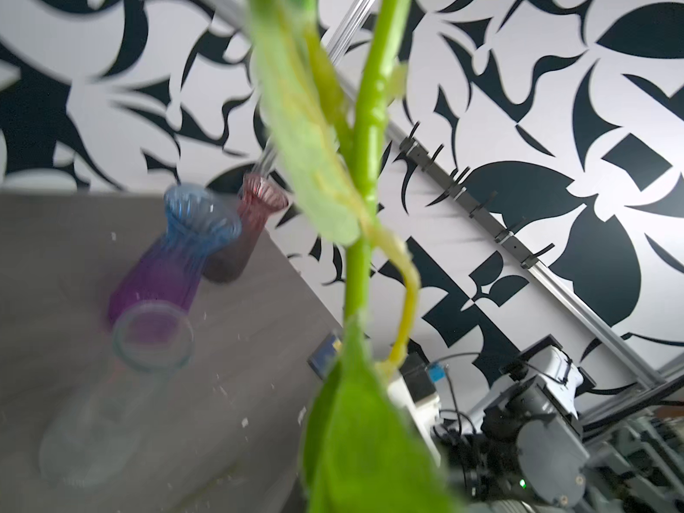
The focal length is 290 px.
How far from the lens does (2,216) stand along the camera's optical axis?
16.93 inches

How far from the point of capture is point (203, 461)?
0.40m

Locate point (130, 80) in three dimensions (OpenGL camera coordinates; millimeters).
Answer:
(-378, 294, -506)

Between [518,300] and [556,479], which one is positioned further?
[518,300]

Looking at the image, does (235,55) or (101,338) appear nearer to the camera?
(101,338)

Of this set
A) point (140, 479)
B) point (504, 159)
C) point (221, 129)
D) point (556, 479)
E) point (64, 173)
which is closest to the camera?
point (140, 479)

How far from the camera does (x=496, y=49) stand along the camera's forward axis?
0.63 m

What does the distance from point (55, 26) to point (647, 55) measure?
1.00 metres

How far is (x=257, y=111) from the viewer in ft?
2.50

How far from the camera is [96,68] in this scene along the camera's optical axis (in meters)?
0.46

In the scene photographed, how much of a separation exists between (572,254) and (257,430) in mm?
705

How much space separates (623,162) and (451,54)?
42.1cm

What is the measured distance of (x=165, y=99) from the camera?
22.53 inches

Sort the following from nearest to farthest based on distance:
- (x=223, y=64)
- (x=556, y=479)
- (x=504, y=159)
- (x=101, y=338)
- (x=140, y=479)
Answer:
(x=140, y=479) → (x=556, y=479) → (x=101, y=338) → (x=223, y=64) → (x=504, y=159)

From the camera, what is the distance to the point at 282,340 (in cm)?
63.3

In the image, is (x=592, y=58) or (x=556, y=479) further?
(x=592, y=58)

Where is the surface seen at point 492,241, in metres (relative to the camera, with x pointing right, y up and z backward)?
(0.359, 0.035, -0.687)

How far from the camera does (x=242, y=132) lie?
0.78 m

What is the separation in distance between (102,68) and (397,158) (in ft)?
2.02

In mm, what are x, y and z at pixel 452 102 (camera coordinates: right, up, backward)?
(267, 349, -682)

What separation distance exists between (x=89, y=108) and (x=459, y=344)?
0.90 m

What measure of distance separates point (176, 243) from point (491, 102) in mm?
697

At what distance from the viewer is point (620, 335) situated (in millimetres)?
612
